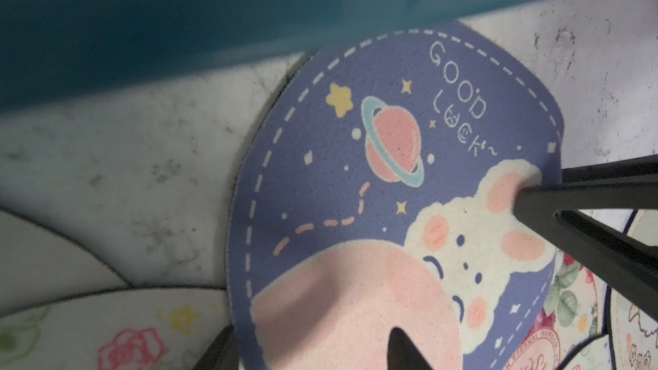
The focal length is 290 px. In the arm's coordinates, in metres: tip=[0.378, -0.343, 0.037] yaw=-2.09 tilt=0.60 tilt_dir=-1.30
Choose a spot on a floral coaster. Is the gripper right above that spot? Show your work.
Floral coaster: at (43, 350)
Spot straight below the gripper: (308, 329)
Error right in the picture ≈ -0.074 m
Error up in the picture ≈ 0.010 m (measured parallel to the ground, though from here the point appears below the landing spot)
Picture right, in the arm's axes = (cos(yaw), sin(yaw)) = (cos(-2.09), sin(-2.09)) = (-0.496, -0.868)
Picture up, in the arm's axes = (-sin(yaw), cos(yaw)) = (0.868, -0.496)
Move = error right × picture right + error up × picture up = -0.074 × (-0.496, -0.868) + 0.010 × (0.868, -0.496) = (0.045, 0.059) m
Goal = tip + move = (0.378, -0.343) + (0.045, 0.059) = (0.423, -0.284) m
Length of the move = √(0.045² + 0.059²) = 0.074 m
Lined up (within 0.02 m)? 0.074 ≥ 0.02, so no
